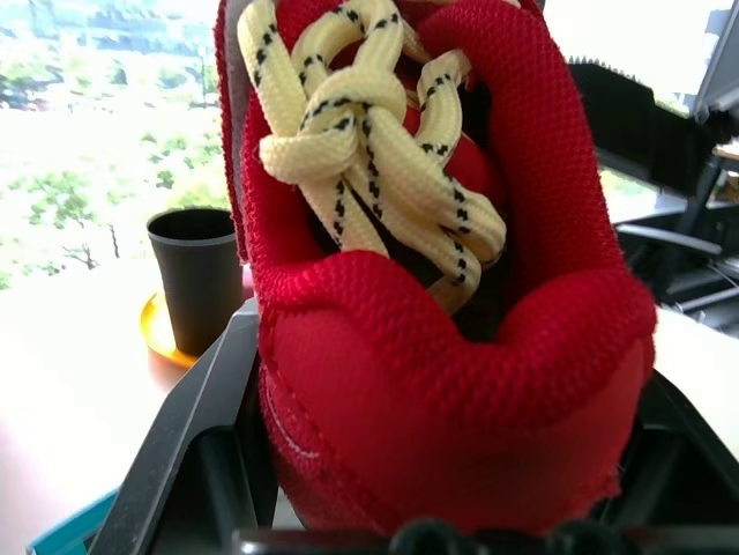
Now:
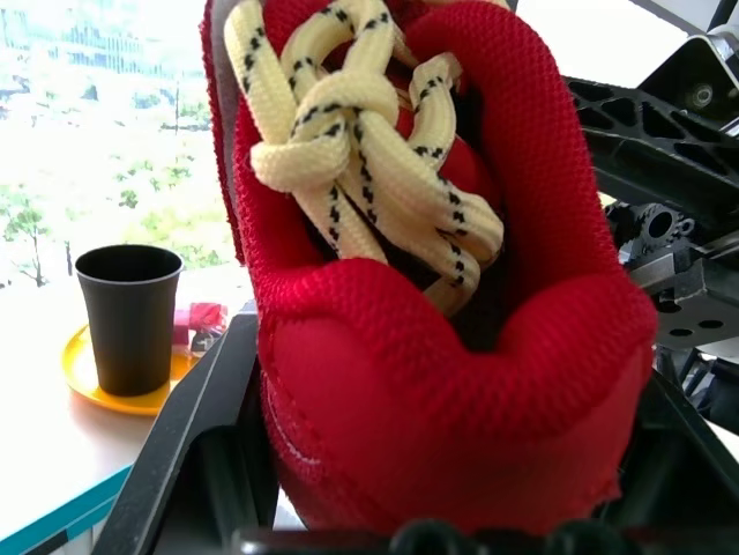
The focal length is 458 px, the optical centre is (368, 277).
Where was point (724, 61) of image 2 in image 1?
out of view
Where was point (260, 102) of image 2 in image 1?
moved
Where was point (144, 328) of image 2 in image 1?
[216, 289]
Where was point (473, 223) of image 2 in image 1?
moved
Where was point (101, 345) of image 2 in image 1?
[176, 306]
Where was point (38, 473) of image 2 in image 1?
[131, 426]
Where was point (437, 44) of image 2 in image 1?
moved
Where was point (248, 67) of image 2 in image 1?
moved
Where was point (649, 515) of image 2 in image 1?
on the gripper
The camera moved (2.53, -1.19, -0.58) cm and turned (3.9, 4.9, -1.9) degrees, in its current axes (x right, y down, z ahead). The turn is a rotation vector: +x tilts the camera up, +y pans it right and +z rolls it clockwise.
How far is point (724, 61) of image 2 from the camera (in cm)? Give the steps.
Match in image 1: out of view, so can't triangulate
Depth: about 14.7 cm
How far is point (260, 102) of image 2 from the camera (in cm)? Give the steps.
Match in image 1: it moved, so can't triangulate
Depth: about 5.9 cm
